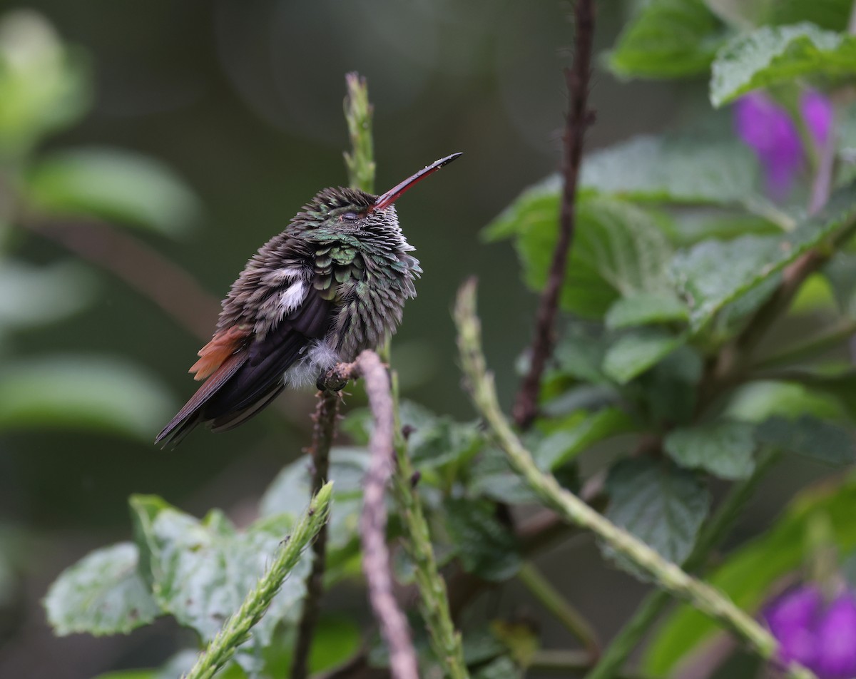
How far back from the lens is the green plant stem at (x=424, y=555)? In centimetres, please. around 25.7 cm
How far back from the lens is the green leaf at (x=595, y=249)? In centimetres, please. around 35.0 cm
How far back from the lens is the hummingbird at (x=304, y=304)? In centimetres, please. around 29.1 cm
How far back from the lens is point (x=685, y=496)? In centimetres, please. around 31.7 cm
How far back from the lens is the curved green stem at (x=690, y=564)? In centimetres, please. around 32.8 cm
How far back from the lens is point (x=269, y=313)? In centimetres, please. around 28.8 cm
